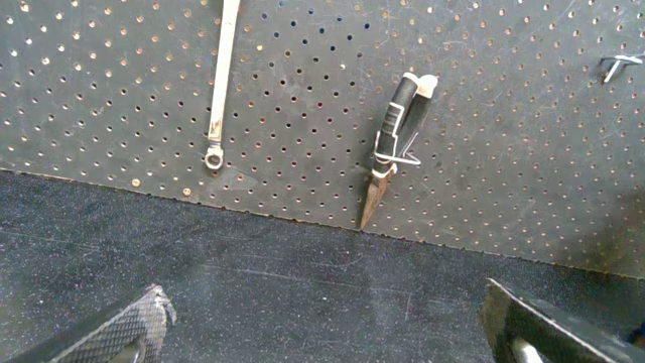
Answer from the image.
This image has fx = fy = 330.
Relative to the camera, point (353, 319) sits at a depth of 274 mm.
In camera coordinates, the slim silver wrench located at (219, 82) has a depth of 300 mm.
Ranking point (292, 235) and point (616, 282) by depth, the farther comes out as point (616, 282).
Going straight from point (332, 106) to the slim silver wrench located at (219, 82) covers 108 mm.
The camera depth at point (158, 25) is 284 mm.
Of the two, point (332, 106) and point (427, 208), the farther is point (427, 208).
Point (582, 81) appears at a camera distance of 323 mm.
Going straight from point (427, 208) to point (292, 235) covers 156 mm.
